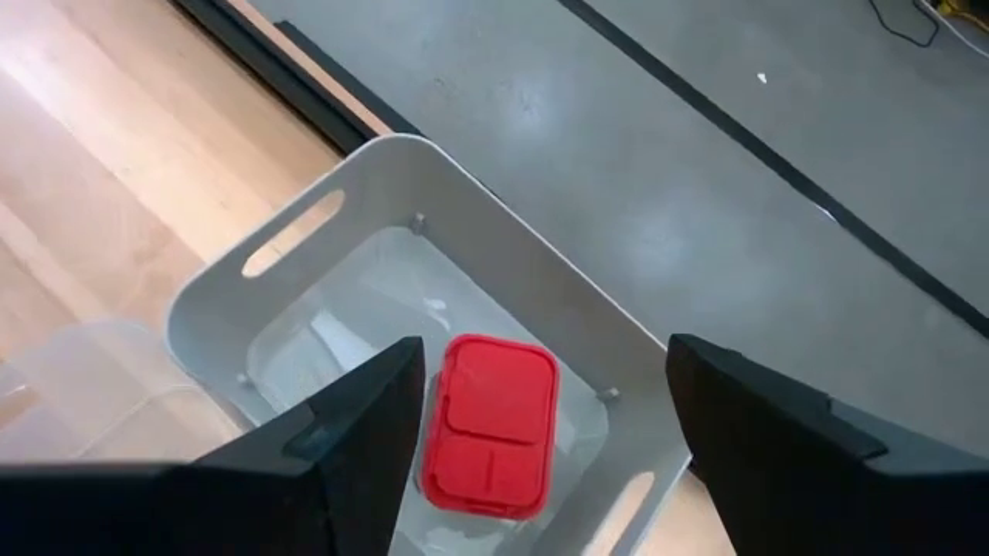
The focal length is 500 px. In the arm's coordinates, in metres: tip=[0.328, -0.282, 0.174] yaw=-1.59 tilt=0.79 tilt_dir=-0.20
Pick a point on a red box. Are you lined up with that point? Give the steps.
Red box: at (493, 423)
Where the gripper would land if it went straight down: (476, 421)
Gap right in the image ≈ 0.007 m
Gap up in the image ≈ -0.001 m
Image right, in the arm's axes = (cos(yaw), sin(yaw)) = (cos(-1.59), sin(-1.59)) = (-0.019, -1.000)
Image up, in the arm's axes = (-sin(yaw), cos(yaw)) = (1.000, -0.019)
Move = gap right × image right + gap up × image up = 0.007 × (-0.019, -1.000) + (-0.001) × (1.000, -0.019) = (-0.001, -0.007) m
Goal = tip + move = (0.328, -0.282) + (-0.001, -0.007) = (0.327, -0.289) m
Length of the move = √((-0.001)² + (-0.007)²) = 0.007 m
Lined up (within 0.02 m)? 0.007 < 0.02, so yes
